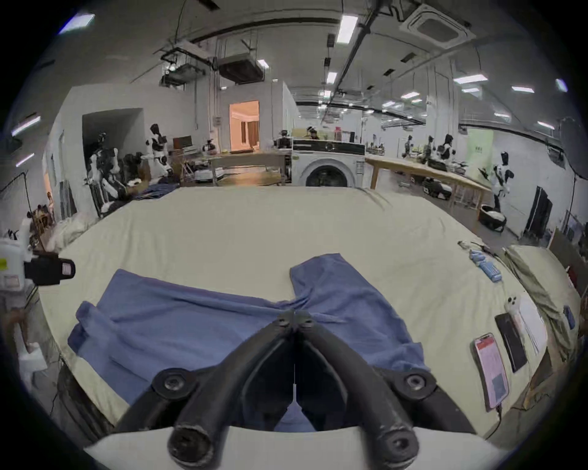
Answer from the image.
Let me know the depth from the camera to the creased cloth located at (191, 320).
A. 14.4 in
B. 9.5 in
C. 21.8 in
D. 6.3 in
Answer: B. 9.5 in
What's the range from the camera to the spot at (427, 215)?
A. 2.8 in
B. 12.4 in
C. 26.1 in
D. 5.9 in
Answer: C. 26.1 in
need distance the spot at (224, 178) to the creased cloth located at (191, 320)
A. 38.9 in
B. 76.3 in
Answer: B. 76.3 in
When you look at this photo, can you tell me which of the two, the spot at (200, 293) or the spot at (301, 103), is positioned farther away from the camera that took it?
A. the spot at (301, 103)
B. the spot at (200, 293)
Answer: A. the spot at (301, 103)
